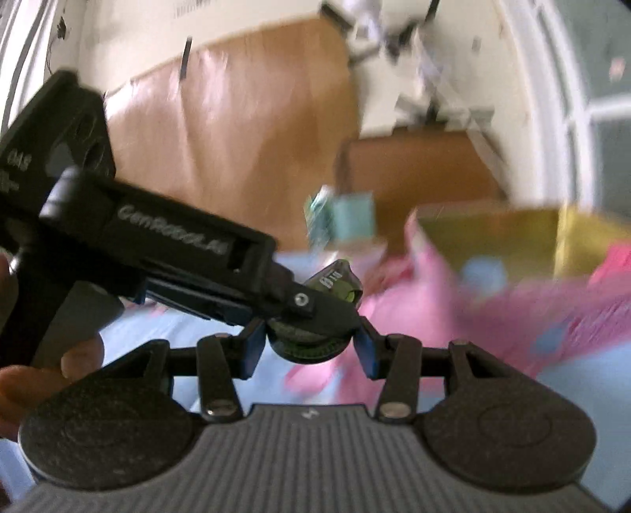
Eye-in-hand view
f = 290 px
the point at (434, 158) range from camera = 0.526 m
the point at (167, 22) range from camera = 0.562 m
the point at (303, 336) range from camera = 0.134 m
the point at (286, 336) range from camera = 0.136 m
the point at (136, 194) range from camera = 0.078 m
